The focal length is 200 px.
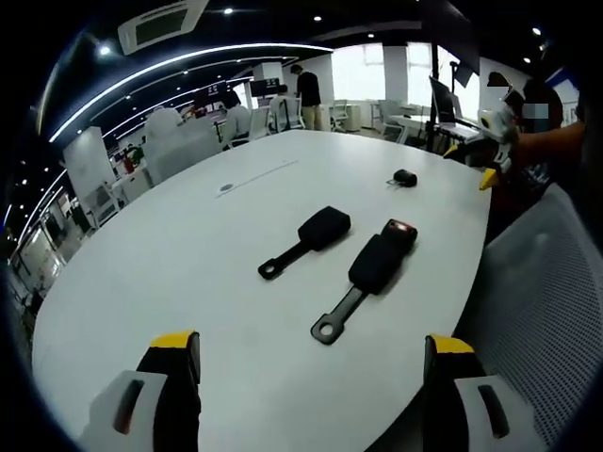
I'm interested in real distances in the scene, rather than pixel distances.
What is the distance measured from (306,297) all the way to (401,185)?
348 millimetres

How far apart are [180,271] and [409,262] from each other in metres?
0.371

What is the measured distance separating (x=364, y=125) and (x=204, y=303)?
4467mm

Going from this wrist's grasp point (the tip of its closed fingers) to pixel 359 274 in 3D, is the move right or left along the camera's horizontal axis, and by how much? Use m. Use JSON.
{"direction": "right", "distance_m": 0.055}

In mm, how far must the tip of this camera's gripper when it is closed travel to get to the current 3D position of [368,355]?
104

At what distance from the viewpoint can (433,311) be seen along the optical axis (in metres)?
0.198

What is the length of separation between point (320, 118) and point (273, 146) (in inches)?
98.35

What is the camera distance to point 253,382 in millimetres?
163

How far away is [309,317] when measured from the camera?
8.61 inches

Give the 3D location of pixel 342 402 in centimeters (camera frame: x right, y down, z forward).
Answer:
(3.2, 15.6, 14.2)

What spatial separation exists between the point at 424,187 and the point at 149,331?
2.030 feet

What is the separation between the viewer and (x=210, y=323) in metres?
0.220

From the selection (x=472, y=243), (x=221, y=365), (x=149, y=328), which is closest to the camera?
(x=221, y=365)

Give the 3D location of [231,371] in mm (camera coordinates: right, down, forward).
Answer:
(-86, 145, 173)

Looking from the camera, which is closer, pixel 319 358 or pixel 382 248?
pixel 319 358

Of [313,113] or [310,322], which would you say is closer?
[310,322]

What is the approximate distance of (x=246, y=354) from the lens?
189 mm

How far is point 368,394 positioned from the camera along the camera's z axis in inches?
5.67

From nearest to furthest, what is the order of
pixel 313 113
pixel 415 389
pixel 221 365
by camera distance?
pixel 415 389 → pixel 221 365 → pixel 313 113

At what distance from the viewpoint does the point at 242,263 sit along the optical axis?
0.295 m

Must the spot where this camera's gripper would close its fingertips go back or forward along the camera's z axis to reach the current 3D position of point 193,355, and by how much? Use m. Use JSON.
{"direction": "back", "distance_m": 0.040}

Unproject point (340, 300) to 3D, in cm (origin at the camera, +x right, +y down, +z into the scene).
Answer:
(3.7, 7.4, 22.9)

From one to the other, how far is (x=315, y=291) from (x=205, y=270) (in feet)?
0.595

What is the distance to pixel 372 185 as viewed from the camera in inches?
16.99

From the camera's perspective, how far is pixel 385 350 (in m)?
0.176

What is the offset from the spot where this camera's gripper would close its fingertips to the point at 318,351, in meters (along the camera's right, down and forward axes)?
(0.007, 0.060, 0.071)

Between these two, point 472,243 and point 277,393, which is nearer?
point 277,393
